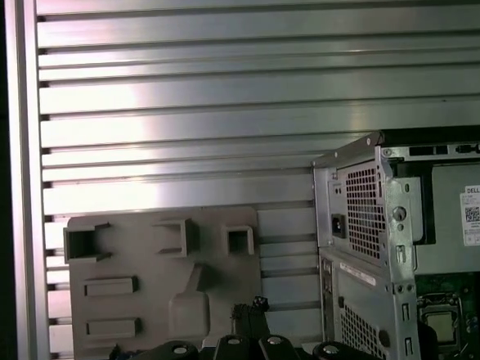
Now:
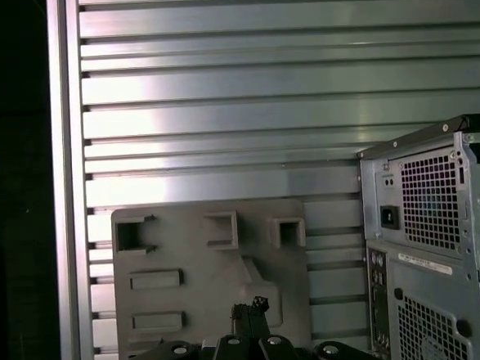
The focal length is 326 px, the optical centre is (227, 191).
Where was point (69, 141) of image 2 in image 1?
[27, 149]
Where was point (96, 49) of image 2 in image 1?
[54, 59]
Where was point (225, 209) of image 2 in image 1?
[178, 217]
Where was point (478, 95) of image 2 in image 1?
[433, 104]
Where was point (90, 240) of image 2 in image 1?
[47, 247]
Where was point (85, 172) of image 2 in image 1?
[43, 180]
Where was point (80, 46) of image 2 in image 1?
[38, 56]
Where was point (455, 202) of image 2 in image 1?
[382, 214]
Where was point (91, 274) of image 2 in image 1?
[49, 280]
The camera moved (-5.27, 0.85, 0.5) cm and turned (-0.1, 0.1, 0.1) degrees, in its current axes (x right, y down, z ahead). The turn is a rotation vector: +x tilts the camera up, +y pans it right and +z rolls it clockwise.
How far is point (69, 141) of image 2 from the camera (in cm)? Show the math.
In image 1: (27, 149)
Lens distortion: small
Without the rotation = (27, 149) rotated by (0.1, -0.1, -0.1) degrees = (26, 149)
Shift in x = 26 − 69 = -43 px
Pixels from centre = 26 − 227 = -201 px
Depth = (focal length × move right − pixels from centre × move ahead) ÷ shift = (326 × (-5.27) − (-201) × 0.5) ÷ (-43) = (-1718.02 − (-100.5)) ÷ (-43) = -1617.52 ÷ (-43) = 37.6 cm
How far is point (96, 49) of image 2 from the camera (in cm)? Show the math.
In image 1: (54, 59)
Lens distortion: small
Without the rotation = (54, 59) rotated by (0.1, -0.1, -0.1) degrees = (53, 59)
Shift in x = 53 − 96 = -43 px
Pixels from centre = 53 − 227 = -174 px
Depth = (focal length × move right − pixels from centre × move ahead) ÷ shift = (326 × (-5.27) − (-174) × 0.5) ÷ (-43) = (-1718.02 − (-87)) ÷ (-43) = -1631.02 ÷ (-43) = 37.9 cm
